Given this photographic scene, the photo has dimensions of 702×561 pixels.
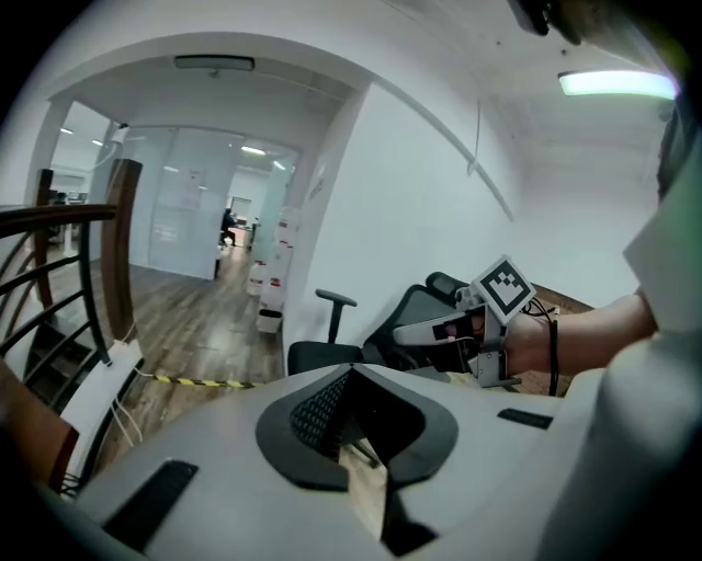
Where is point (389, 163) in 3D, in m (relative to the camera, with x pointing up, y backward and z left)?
(0.712, -0.857, -0.245)

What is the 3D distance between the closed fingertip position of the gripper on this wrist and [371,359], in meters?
0.77

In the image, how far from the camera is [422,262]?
118.3cm

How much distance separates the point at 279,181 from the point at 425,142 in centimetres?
243.3

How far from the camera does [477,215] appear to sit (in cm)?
128.6

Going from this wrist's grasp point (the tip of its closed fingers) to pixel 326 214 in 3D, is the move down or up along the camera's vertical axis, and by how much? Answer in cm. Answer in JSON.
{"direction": "up", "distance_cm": 41.1}

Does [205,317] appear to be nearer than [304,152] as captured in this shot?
Yes

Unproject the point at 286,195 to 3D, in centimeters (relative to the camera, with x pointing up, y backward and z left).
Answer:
(133.3, -229.1, 95.0)

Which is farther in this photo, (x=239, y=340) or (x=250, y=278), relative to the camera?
(x=250, y=278)

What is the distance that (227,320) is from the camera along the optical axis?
153.7cm

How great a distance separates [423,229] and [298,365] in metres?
1.14

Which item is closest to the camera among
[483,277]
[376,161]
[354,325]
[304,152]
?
[483,277]

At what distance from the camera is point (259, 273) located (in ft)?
7.28

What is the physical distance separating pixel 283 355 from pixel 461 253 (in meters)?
1.83

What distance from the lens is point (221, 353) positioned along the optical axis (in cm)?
110.4

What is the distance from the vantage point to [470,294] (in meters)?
0.20

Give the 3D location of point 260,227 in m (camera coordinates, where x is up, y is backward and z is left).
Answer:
(0.985, -2.687, 1.577)

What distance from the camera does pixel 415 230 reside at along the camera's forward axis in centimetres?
106.9

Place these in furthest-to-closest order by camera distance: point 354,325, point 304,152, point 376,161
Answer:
point 304,152 → point 354,325 → point 376,161

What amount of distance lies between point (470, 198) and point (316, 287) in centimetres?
149.0

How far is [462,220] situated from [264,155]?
3.26 m

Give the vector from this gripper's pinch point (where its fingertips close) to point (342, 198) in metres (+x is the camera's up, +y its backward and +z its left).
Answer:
(0.502, -0.723, 0.041)

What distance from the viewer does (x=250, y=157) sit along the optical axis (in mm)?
2323

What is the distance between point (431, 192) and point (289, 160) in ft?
8.06

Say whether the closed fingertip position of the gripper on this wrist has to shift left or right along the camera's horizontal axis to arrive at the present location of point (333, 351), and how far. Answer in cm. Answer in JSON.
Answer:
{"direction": "left", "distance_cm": 8.7}

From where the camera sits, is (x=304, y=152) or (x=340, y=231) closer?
(x=340, y=231)

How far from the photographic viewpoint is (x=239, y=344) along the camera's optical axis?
1.30 m
